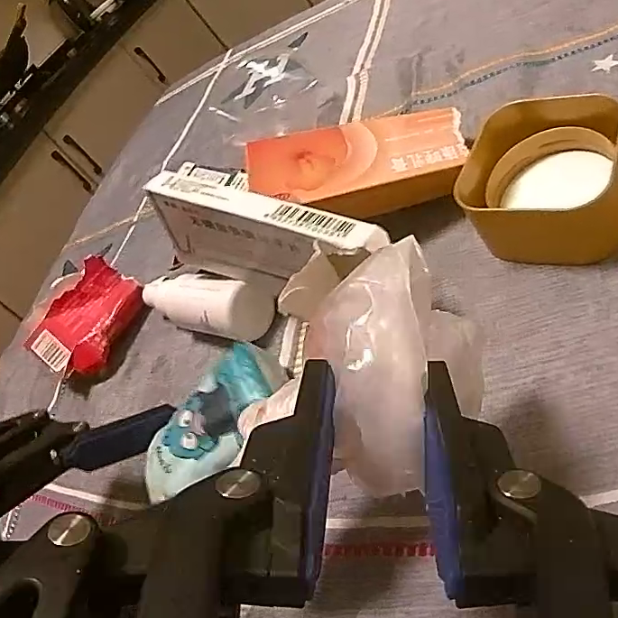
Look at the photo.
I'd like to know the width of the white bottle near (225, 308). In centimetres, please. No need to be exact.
~3 cm
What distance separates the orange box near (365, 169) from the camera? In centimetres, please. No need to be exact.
~24 cm
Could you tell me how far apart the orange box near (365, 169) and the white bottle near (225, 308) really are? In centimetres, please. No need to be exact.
~9 cm
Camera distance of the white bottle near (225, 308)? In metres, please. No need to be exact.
~0.25 m
